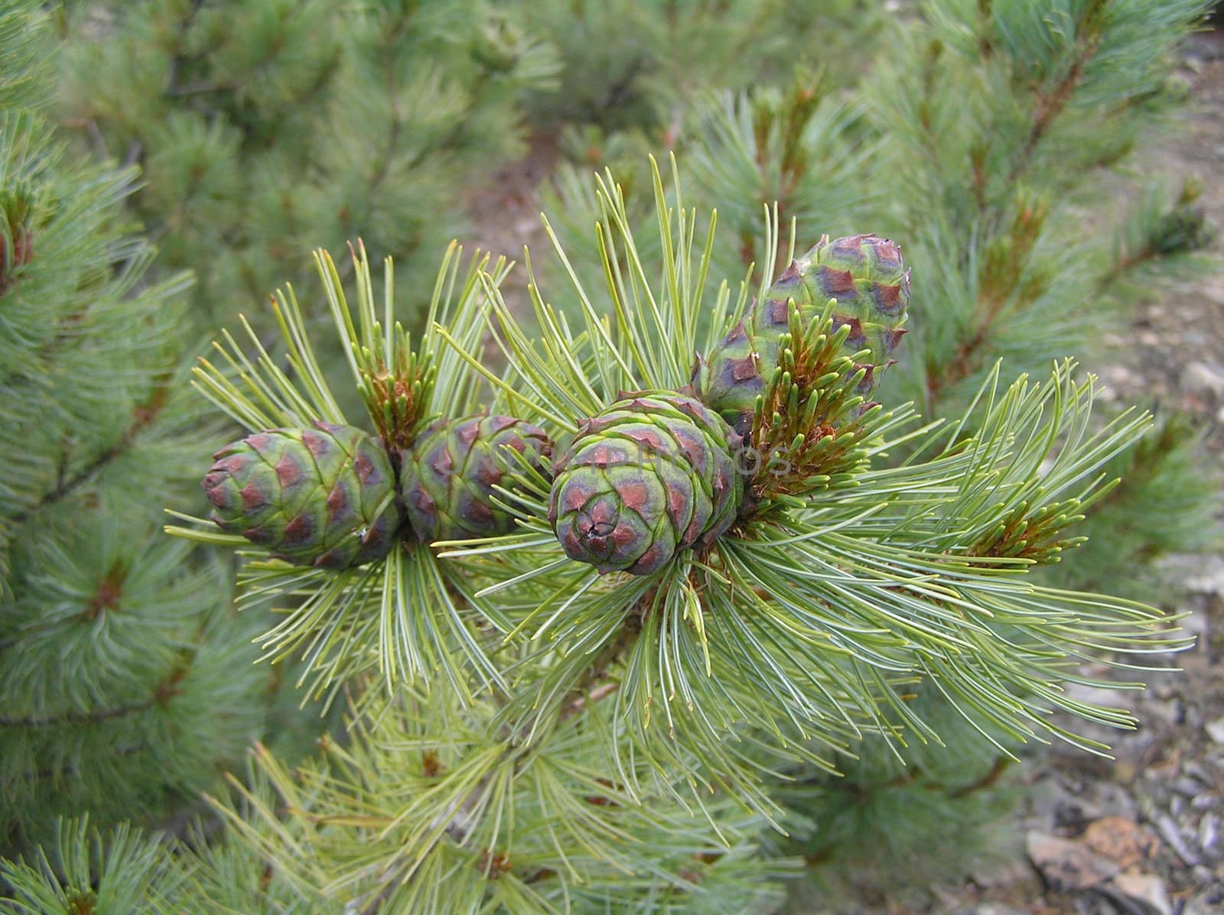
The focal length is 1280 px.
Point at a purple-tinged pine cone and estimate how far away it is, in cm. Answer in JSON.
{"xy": [309, 495], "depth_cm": 28.0}
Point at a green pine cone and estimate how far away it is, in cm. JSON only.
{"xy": [811, 289], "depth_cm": 26.4}
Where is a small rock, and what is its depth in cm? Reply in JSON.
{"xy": [1068, 862], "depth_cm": 69.2}
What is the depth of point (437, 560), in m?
0.312
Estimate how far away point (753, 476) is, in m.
0.276
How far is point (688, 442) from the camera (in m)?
0.254
